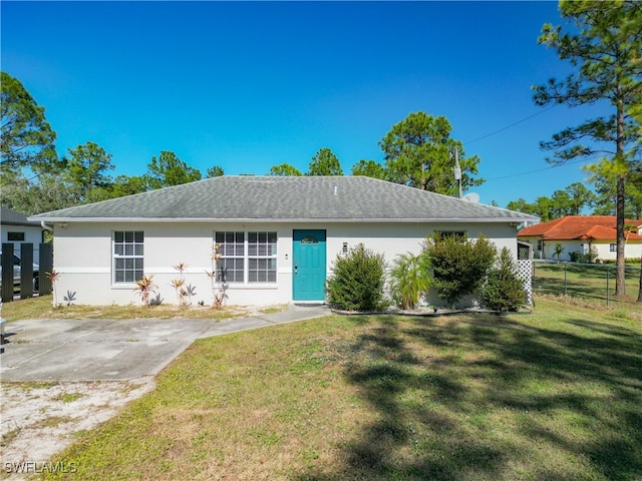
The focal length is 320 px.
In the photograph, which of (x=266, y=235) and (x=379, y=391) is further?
(x=266, y=235)

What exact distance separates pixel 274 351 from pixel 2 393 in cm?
368

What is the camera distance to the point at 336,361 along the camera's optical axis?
541cm

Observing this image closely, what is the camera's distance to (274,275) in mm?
10344

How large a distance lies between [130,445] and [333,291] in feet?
22.2

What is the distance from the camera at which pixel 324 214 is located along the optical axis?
10023 mm

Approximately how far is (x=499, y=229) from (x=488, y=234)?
373mm

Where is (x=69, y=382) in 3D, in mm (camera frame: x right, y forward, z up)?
(-3519, 4543, -1988)

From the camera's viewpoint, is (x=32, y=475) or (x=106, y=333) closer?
(x=32, y=475)

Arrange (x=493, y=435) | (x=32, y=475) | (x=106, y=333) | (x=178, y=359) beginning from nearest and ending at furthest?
(x=32, y=475) → (x=493, y=435) → (x=178, y=359) → (x=106, y=333)

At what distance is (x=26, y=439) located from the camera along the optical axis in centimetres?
321

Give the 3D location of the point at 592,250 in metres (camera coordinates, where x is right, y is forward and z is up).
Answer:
(28.10, 33.59, -0.99)

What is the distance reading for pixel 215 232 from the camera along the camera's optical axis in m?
10.3

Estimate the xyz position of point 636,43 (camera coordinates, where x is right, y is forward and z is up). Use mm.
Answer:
(9673, 9945, 6044)

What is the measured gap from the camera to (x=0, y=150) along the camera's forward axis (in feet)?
70.6

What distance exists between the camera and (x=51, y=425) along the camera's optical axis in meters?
3.46

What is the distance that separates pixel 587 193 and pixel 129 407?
71956 millimetres

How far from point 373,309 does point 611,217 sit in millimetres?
48164

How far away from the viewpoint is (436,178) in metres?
25.7

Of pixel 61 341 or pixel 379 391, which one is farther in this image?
pixel 61 341

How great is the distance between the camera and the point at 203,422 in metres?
3.53

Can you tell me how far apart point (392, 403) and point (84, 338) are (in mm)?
6333

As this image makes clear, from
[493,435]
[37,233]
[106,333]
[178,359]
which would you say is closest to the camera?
[493,435]
